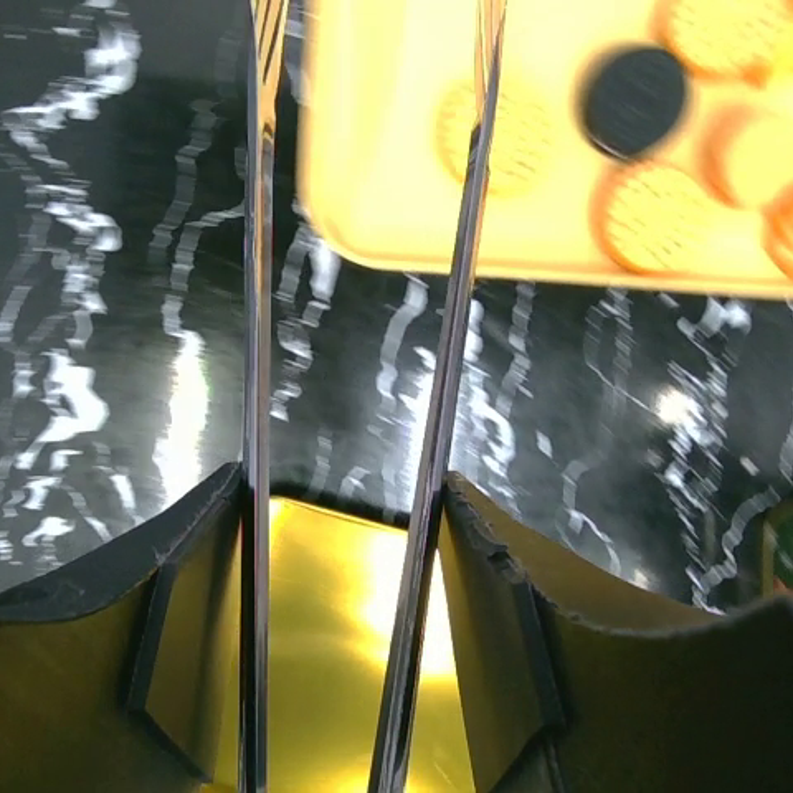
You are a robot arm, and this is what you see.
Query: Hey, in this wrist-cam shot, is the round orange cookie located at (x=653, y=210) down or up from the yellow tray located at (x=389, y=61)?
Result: down
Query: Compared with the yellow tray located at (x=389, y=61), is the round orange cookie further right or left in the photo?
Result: right
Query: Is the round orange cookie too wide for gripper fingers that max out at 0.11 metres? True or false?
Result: false
